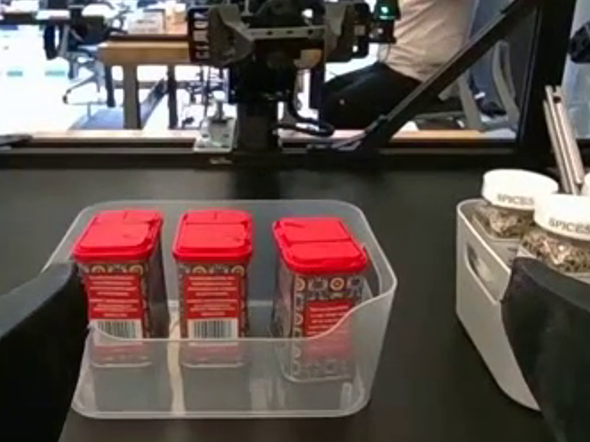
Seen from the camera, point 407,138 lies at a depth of 67.4 cm.
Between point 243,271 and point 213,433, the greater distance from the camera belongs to point 243,271.
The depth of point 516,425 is 29.8 cm.
